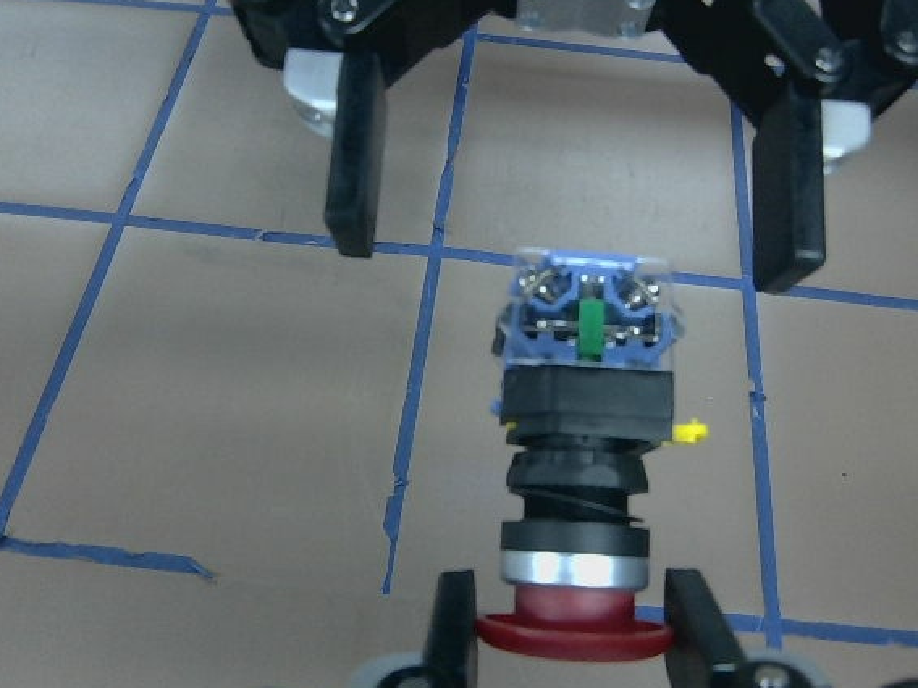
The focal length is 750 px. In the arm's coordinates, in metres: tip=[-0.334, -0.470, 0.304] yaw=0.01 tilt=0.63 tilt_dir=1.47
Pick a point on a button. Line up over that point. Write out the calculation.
Button: pixel (584, 425)
Going straight down, the gripper lands at: (568, 615)
Gap right in the picture ≈ -0.002 m
Gap up in the picture ≈ 0.025 m
Picture right, in the arm's axes = (cos(yaw), sin(yaw)) = (cos(0.01), sin(0.01)) = (1.000, 0.010)
Picture up, in the arm's axes = (-sin(yaw), cos(yaw)) = (-0.010, 1.000)
Move = gap right × picture right + gap up × picture up = -0.002 × (1.000, 0.010) + 0.025 × (-0.010, 1.000) = (-0.002, 0.025) m
Goal = tip + move = (-0.334, -0.470) + (-0.002, 0.025) = (-0.336, -0.445) m
Length of the move = √((-0.002)² + 0.025²) = 0.025 m
Lined up before moving (within 0.02 m)? 0.025 ≥ 0.02, so no
